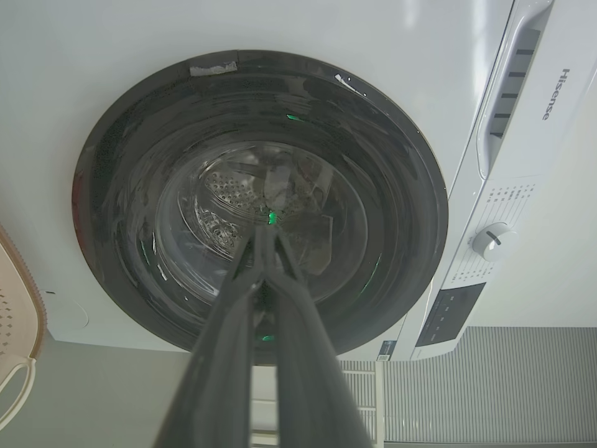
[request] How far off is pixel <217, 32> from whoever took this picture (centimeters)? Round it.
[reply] 30 cm
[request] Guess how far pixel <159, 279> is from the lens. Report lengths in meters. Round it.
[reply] 0.47 m
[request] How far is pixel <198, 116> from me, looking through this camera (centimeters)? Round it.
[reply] 32 cm
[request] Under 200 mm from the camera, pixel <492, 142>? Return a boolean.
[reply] false
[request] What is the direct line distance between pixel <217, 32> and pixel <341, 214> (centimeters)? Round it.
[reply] 28 cm
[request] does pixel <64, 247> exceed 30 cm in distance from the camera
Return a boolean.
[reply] true
